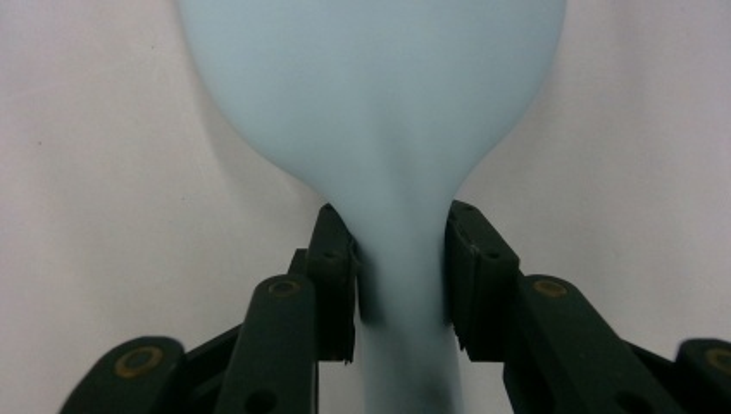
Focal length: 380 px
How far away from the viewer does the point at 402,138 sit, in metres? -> Approximately 0.062 metres
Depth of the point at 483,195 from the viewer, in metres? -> Approximately 0.106 metres
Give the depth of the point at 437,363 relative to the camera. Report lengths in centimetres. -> Approximately 7.5 centimetres
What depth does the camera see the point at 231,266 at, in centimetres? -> Approximately 11.0 centimetres
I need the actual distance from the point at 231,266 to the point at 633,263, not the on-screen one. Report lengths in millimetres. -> Approximately 118 millimetres
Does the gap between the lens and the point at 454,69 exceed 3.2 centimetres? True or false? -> True
